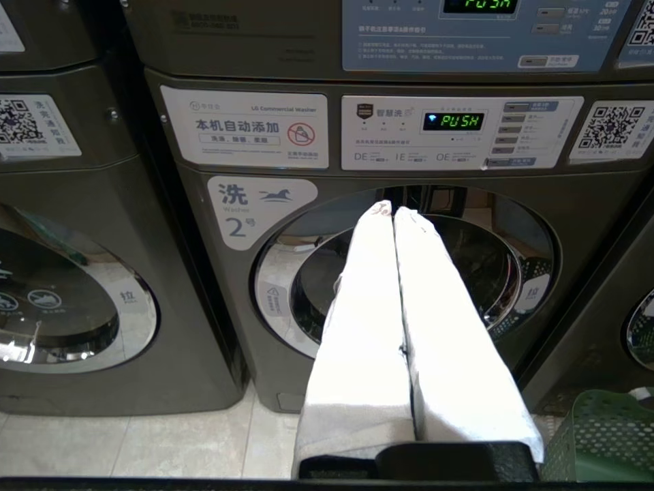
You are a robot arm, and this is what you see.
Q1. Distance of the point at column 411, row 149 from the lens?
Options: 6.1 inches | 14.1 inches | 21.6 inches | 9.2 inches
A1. 21.6 inches

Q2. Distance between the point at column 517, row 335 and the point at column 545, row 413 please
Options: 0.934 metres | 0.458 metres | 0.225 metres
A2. 0.458 metres

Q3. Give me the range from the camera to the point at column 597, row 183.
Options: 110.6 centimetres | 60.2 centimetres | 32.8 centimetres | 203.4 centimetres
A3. 60.2 centimetres

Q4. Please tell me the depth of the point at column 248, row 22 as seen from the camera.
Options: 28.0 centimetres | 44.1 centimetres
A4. 44.1 centimetres

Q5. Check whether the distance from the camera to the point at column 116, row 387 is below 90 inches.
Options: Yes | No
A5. Yes

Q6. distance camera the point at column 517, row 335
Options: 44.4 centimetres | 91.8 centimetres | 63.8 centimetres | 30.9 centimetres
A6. 91.8 centimetres

